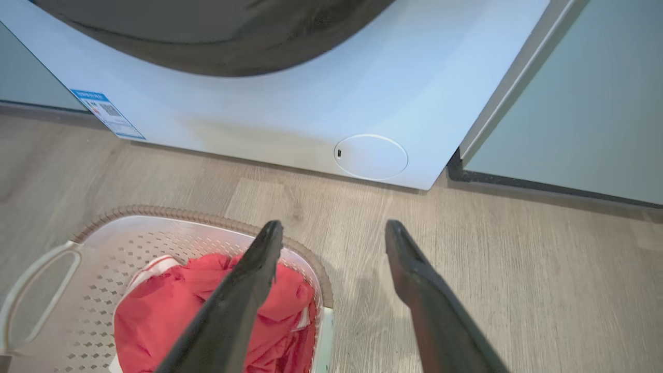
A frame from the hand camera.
Depth estimate for the surface at 318,104, please. [metres]
0.308
Is the surface at 426,196 at a shallower depth than the surface at 317,126? Return a boolean.
false
In this image, which is closer: the surface at 503,18 or the surface at 586,191?
surface at 503,18
the depth at the surface at 601,171? [metres]
0.337
How far away from the viewer does the surface at 259,31 sit? [metres]
0.208
